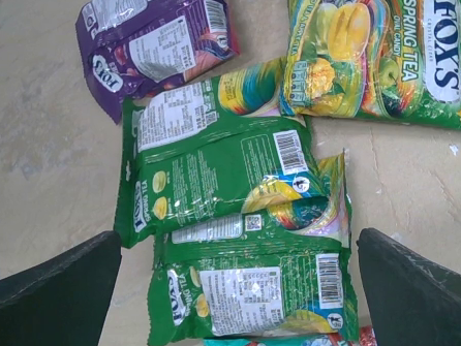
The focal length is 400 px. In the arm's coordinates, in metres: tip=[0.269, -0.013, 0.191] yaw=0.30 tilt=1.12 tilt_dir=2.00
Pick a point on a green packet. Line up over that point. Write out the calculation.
Green packet: at (266, 271)
Where the gripper would land: (298, 260)
Error right in the picture: about -0.022 m
Error up in the picture: about -0.008 m
Picture right, in the arm's axes = (cos(yaw), sin(yaw)) = (cos(0.30), sin(0.30)) = (0.955, 0.296)
Picture up, in the arm's axes = (-sin(yaw), cos(yaw)) = (-0.296, 0.955)
Move = error right * picture right + error up * picture up = -0.022 * (0.955, 0.296) + (-0.008) * (-0.296, 0.955) = (-0.019, -0.014) m
New position = tip + move = (0.269, -0.013) + (-0.019, -0.014) = (0.250, -0.027) m
Distance to move = sqrt((-0.019)^2 + (-0.014)^2) = 0.024 m
Already lined up (within 0.02 m)? 0.024 >= 0.02, so no
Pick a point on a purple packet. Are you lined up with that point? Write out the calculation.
Purple packet: at (155, 32)
Where the gripper would land: (298, 260)
Error right in the picture: about -0.123 m
Error up in the picture: about 0.199 m
Picture right, in the arm's axes = (cos(yaw), sin(yaw)) = (cos(0.30), sin(0.30)) = (0.955, 0.296)
Picture up, in the arm's axes = (-sin(yaw), cos(yaw)) = (-0.296, 0.955)
Move = error right * picture right + error up * picture up = -0.123 * (0.955, 0.296) + 0.199 * (-0.296, 0.955) = (-0.176, 0.154) m
New position = tip + move = (0.269, -0.013) + (-0.176, 0.154) = (0.093, 0.141) m
Distance to move = sqrt((-0.176)^2 + 0.154^2) = 0.234 m
Lined up (within 0.02 m)? 0.234 >= 0.02, so no
